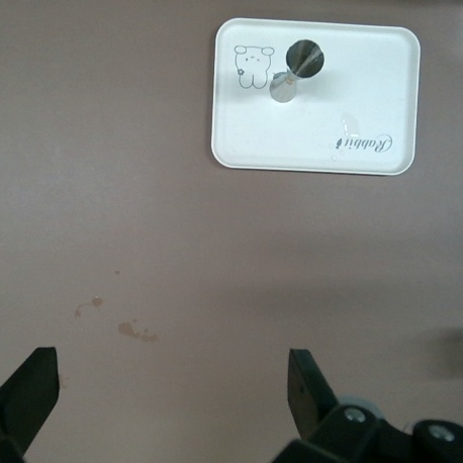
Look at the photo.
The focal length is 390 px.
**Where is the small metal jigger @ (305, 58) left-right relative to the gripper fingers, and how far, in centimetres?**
right 14 centimetres

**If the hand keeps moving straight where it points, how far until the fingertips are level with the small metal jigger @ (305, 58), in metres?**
0.33 metres

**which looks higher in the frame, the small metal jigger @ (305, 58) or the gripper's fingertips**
the small metal jigger @ (305, 58)

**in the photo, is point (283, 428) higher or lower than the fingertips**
lower

